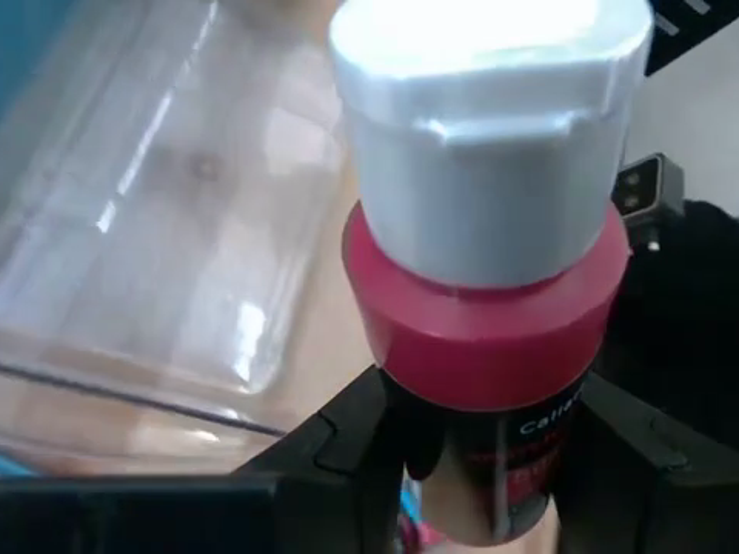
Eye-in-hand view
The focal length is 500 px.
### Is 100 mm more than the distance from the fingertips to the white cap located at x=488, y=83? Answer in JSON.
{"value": true}

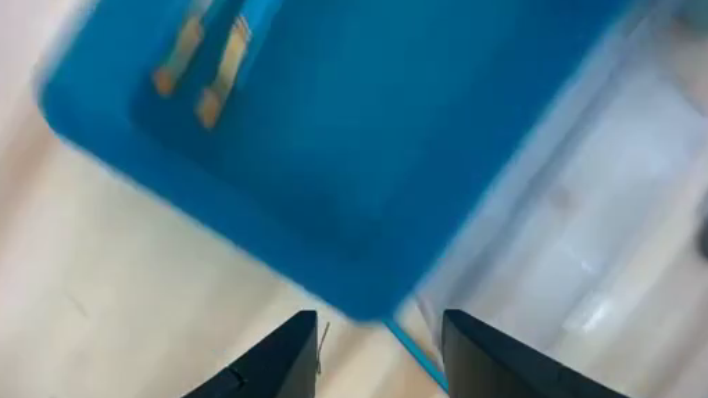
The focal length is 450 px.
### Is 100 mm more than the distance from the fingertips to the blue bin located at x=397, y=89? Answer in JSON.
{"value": false}

